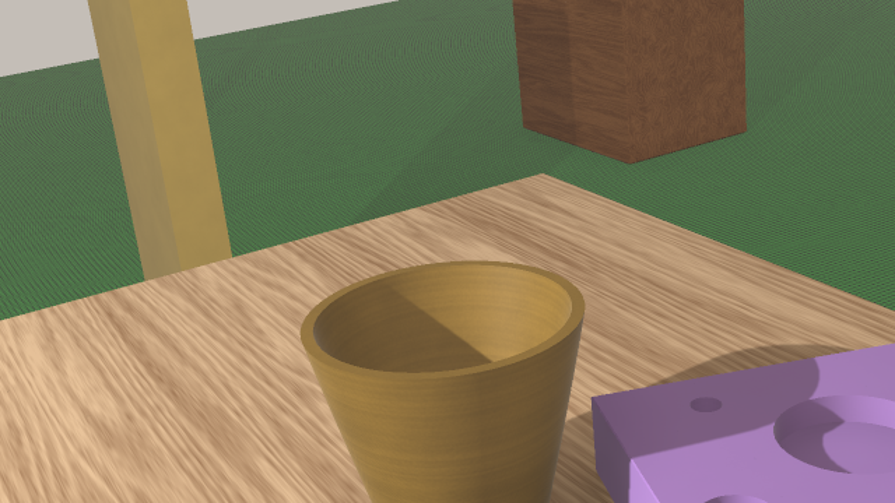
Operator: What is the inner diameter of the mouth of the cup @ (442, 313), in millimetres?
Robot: 85
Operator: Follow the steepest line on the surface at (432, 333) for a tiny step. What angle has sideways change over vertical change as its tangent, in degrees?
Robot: 13
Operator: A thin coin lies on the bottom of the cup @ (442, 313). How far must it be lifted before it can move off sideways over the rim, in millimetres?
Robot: 73
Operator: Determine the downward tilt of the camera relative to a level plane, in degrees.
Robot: 21
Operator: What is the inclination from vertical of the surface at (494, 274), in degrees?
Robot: 12
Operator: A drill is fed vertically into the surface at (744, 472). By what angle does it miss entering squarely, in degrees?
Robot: 0
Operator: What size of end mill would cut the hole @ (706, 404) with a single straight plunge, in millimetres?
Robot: 11
